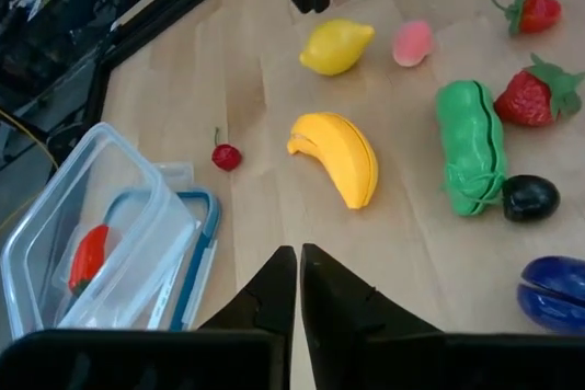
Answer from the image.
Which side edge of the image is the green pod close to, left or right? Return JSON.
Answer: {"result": "right"}
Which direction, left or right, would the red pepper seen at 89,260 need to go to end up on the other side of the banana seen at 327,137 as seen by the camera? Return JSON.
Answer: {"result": "right"}
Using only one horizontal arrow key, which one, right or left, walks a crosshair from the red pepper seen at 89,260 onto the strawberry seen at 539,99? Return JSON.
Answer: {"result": "right"}
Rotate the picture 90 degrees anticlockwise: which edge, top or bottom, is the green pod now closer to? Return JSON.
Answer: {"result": "top"}
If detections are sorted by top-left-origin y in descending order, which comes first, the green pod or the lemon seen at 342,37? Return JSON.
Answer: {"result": "the green pod"}
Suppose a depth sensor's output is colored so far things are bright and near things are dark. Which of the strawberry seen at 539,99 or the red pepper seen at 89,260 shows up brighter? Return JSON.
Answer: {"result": "the red pepper"}
